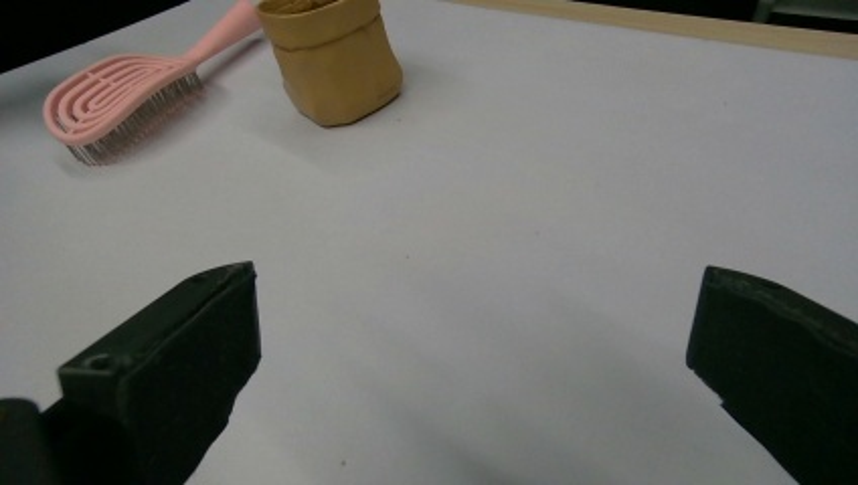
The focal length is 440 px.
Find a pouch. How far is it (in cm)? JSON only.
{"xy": [328, 57], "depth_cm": 27.5}
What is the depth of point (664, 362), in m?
0.16
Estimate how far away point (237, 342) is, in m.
0.08
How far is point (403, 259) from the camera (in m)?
0.22
